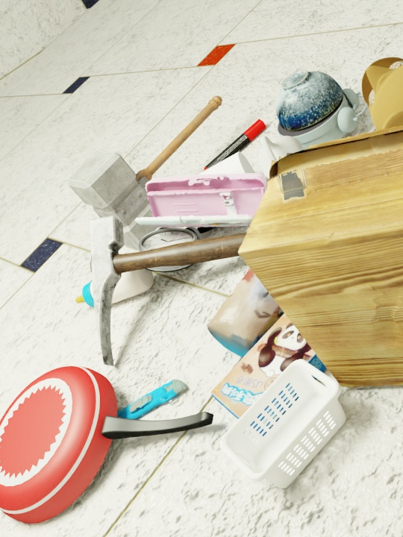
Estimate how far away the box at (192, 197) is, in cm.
104.9
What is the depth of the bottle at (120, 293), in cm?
110.9
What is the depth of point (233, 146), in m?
1.254
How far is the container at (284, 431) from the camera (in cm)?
71.8
